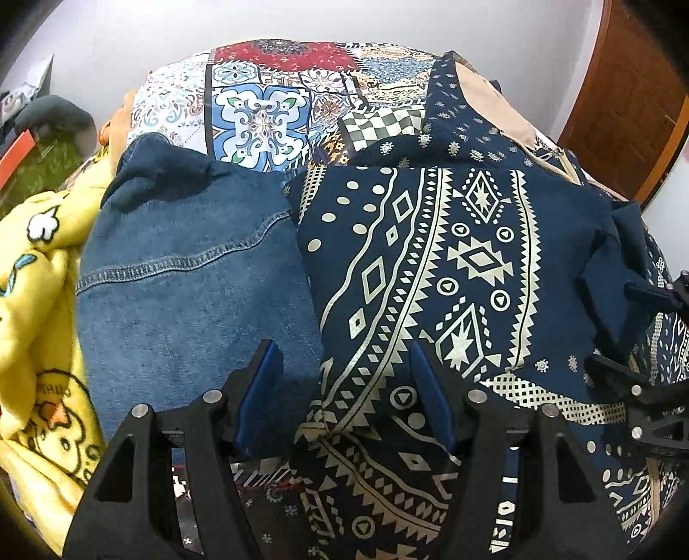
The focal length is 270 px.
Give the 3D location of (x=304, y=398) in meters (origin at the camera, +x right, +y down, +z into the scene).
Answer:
(-0.017, 0.052, 0.105)

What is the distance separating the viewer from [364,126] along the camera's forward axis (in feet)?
0.798

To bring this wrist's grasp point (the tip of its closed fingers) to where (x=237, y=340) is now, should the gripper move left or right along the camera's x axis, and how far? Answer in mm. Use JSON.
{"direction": "left", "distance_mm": 63}

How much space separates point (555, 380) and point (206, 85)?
425 mm

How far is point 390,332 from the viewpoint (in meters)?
0.116

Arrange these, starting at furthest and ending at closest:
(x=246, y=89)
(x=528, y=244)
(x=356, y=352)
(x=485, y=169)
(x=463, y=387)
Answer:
1. (x=246, y=89)
2. (x=485, y=169)
3. (x=528, y=244)
4. (x=356, y=352)
5. (x=463, y=387)

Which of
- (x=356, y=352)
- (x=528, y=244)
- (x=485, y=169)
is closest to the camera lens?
(x=356, y=352)

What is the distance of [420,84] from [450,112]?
0.127 metres

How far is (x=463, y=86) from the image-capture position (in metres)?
0.262

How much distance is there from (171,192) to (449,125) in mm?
256

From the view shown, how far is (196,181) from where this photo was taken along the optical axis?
0.216m

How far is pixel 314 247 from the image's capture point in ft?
0.451

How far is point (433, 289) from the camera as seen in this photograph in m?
0.128

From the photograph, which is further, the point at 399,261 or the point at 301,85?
the point at 301,85

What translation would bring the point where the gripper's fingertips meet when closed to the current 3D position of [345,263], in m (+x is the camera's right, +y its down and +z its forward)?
(0.001, -0.042, 0.005)

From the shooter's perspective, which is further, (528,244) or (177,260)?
(177,260)

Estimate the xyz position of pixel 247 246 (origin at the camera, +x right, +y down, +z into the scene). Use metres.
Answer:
(-0.075, -0.025, 0.194)

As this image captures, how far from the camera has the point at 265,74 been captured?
266 mm

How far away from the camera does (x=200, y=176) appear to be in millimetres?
217

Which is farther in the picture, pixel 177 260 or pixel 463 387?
pixel 177 260

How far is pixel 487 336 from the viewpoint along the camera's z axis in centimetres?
11.5

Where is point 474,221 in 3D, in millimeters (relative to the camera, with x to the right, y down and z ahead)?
(81, -35, 149)

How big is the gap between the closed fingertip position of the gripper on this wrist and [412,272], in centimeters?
5.2

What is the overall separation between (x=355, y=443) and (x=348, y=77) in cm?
43.1

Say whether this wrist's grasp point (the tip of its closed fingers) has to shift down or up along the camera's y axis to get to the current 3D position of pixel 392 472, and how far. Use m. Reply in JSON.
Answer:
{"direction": "down", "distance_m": 0.046}

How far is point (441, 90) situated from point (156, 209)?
1.084ft

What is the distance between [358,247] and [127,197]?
0.210m
